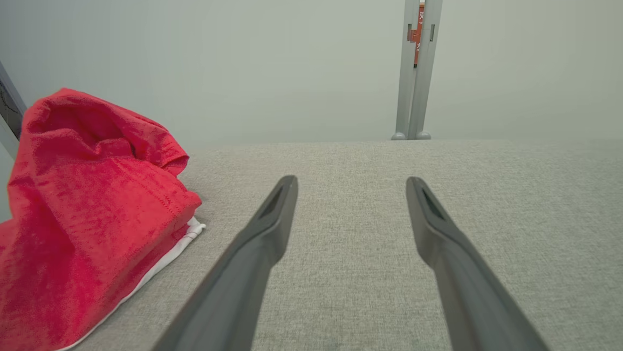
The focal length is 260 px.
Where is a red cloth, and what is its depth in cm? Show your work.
Position in the image: (102, 204)
Opposite edges: (67, 346), (125, 109)
Apparent size = √((125 - 67)² + (346 - 109)²) = 244 px
Actual size ≈ 17.7 cm
Distance = focal length × actual size / apparent size = 260 × 17.7 / 244 = 18.9 cm
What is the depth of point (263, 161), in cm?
34.6
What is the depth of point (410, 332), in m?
0.160
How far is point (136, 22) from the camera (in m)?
0.559
